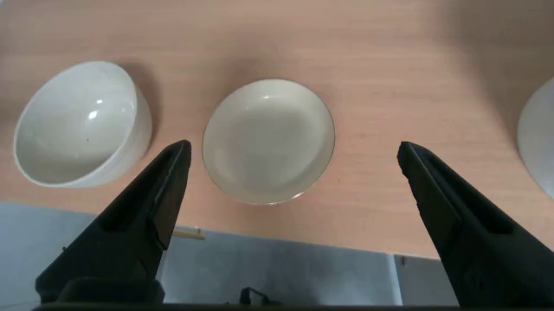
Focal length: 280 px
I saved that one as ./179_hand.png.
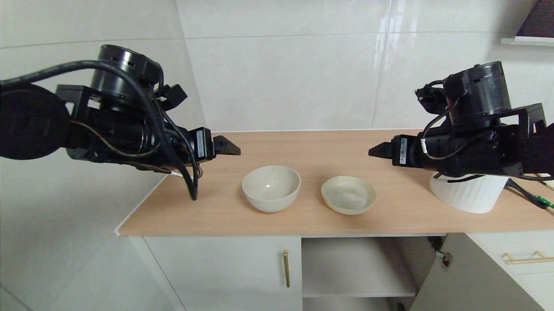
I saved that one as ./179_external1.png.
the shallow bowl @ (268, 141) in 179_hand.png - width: 0.15 metres.
